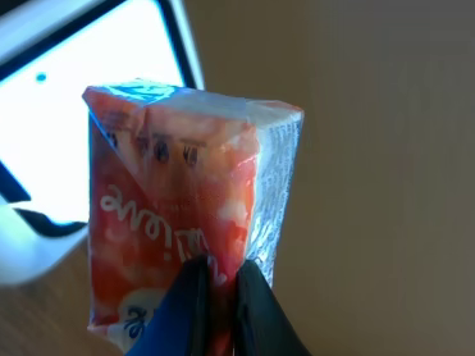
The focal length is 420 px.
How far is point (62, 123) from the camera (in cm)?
13.8
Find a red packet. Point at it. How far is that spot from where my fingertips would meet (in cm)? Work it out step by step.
Where the fingertips would meet: at (220, 279), depth ≈ 9.5 cm
Red packet: at (195, 147), depth ≈ 8.6 cm
Ahead = object depth − fingertip depth = 8.6 − 9.5 = -0.9 cm
Right of the fingertips ≈ -0.5 cm
Down from the fingertips ≈ -3.0 cm
Straight-line distance = √(ahead² + right² + down²) = √((-0.9)² + (-0.5)² + (-3.0)²) = 3.2 cm
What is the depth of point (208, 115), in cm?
8.9
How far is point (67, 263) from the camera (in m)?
0.255
